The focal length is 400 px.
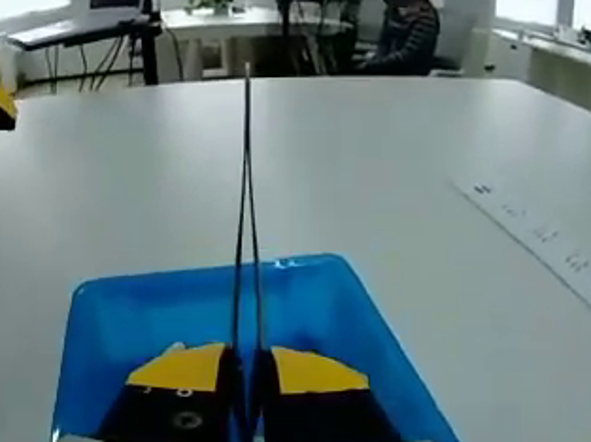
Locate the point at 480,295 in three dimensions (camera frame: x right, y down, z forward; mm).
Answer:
(120, 51, 238)

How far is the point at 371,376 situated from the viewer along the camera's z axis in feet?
0.504

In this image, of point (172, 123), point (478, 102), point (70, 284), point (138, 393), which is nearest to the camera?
point (138, 393)

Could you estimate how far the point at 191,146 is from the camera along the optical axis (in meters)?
0.425

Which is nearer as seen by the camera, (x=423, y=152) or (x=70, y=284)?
(x=70, y=284)

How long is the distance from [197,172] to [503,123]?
470 mm

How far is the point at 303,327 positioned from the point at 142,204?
18.8 centimetres

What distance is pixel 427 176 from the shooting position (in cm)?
38.1

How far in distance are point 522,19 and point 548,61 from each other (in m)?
2.636

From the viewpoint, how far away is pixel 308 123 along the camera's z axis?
0.501 m

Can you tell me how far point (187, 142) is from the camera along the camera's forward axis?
43.3 cm

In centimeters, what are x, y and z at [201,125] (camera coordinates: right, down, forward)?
(-11.9, -12.0, 48.2)

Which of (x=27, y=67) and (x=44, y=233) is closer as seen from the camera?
(x=44, y=233)

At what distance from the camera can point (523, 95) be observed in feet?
2.479

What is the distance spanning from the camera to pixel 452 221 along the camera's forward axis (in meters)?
0.313

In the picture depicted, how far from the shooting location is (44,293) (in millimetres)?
213

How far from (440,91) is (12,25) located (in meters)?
4.689

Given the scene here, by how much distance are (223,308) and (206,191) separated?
179 mm

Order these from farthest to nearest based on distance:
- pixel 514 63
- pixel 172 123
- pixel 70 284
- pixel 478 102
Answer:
1. pixel 514 63
2. pixel 478 102
3. pixel 172 123
4. pixel 70 284

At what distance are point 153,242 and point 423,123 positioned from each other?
40.8cm

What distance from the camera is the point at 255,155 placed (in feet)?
1.336

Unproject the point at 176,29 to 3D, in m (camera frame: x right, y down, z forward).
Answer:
(-0.635, -1.033, 1.912)

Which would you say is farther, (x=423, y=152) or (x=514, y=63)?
(x=514, y=63)
